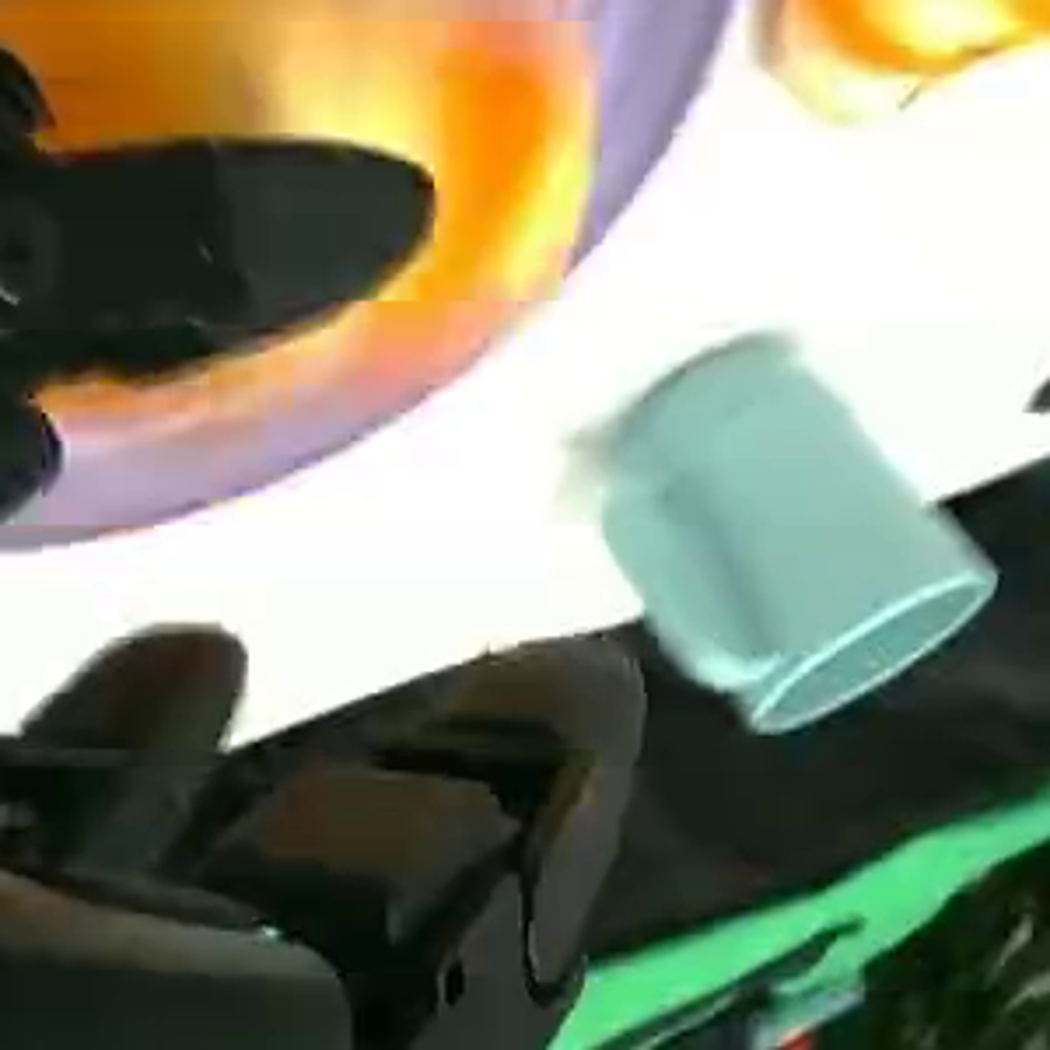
**Is the mug at (x=785, y=558)'s width under 5.6 cm?**
No.

**Please estimate the real-world length of the mug at (x=785, y=558), taking its longest visible dimension. In centimeters, please. Number only.**
11.2

